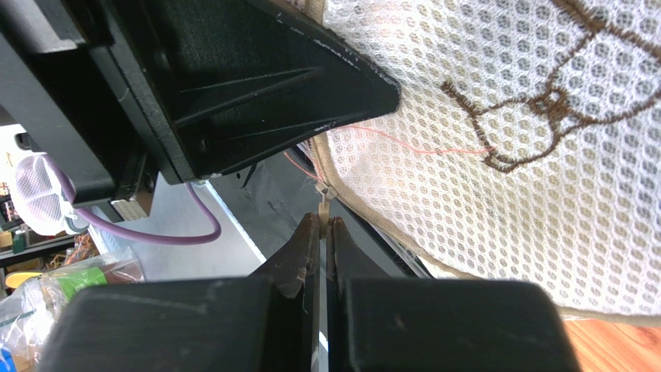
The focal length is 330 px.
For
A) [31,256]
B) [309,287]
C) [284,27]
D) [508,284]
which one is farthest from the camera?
[31,256]

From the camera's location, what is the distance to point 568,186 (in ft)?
0.357

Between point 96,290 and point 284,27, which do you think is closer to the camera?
point 96,290

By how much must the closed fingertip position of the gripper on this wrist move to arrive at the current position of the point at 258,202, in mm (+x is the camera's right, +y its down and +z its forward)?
(-68, 0, 186)

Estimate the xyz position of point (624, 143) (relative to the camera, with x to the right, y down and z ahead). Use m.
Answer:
(0.086, -0.012, 0.095)

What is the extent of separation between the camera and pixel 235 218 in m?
0.366

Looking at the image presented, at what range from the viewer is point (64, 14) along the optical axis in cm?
6.4

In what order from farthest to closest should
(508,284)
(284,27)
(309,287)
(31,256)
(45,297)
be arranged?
(31,256) > (45,297) > (284,27) > (309,287) > (508,284)

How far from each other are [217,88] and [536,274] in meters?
0.134

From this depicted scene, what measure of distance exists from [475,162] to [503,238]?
0.035m

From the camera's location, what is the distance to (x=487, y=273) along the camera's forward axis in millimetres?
133

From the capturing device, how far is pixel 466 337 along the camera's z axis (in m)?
0.031

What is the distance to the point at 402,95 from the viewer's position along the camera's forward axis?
124 mm

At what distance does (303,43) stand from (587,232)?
112 millimetres

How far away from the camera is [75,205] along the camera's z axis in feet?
0.287

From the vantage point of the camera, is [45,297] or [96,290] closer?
[96,290]

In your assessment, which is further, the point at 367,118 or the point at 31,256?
the point at 31,256

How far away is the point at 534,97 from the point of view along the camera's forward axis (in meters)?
0.103

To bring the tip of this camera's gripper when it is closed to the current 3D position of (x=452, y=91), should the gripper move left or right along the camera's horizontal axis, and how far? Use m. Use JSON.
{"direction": "right", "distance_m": 0.045}

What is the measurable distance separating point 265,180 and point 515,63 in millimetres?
252

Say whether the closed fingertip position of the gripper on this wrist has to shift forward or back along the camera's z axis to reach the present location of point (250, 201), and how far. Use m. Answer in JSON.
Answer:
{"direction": "forward", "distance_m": 0.194}

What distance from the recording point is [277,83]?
104 millimetres

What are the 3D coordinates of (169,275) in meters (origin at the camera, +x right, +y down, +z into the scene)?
(-0.246, 0.141, 0.518)

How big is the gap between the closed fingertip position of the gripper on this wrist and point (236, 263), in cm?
26.5

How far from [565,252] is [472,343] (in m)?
0.114

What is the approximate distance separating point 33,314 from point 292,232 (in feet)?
1.563

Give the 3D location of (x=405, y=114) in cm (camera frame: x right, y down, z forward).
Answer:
(3.0, -2.6, 12.6)
